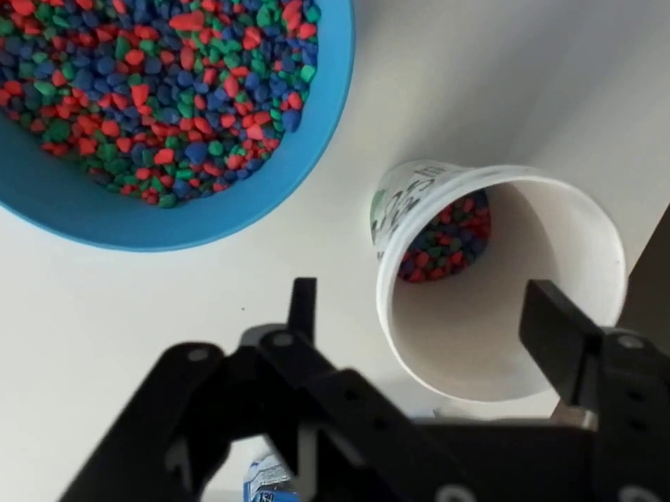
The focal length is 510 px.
### what is the distance from camera to point (155, 276) minus the distance to point (591, 443)
roughly 8.3 inches

### At what distance from the camera does point (468, 472) appear?
roughly 3.1 inches

### what depth is point (27, 369) at
roughly 12.2 inches

### Which is at a greater distance from the camera, point (330, 271) or point (273, 152)?
point (330, 271)

### Depth reading at point (391, 205)?
roughly 9.0 inches

